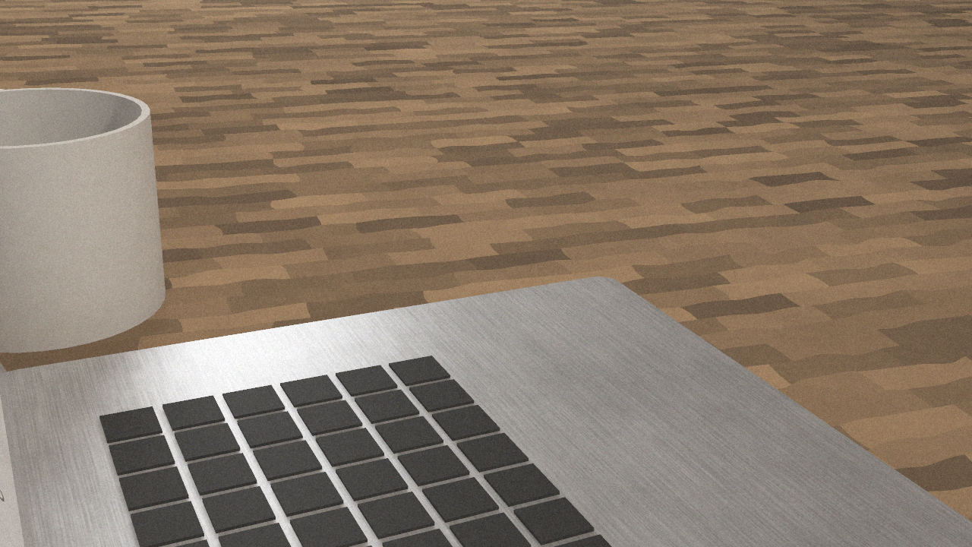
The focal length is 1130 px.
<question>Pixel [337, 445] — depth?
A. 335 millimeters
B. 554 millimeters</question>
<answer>A. 335 millimeters</answer>
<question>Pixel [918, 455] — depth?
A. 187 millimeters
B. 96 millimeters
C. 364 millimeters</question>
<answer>C. 364 millimeters</answer>
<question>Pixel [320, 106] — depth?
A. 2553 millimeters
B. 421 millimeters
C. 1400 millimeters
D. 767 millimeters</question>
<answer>D. 767 millimeters</answer>
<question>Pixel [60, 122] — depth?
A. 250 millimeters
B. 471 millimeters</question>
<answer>B. 471 millimeters</answer>
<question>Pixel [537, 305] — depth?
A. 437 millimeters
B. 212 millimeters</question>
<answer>A. 437 millimeters</answer>
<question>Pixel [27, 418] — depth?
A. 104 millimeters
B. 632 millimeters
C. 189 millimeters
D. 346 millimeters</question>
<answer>D. 346 millimeters</answer>
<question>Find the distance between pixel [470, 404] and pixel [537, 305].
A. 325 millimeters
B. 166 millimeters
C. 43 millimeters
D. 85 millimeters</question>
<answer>D. 85 millimeters</answer>
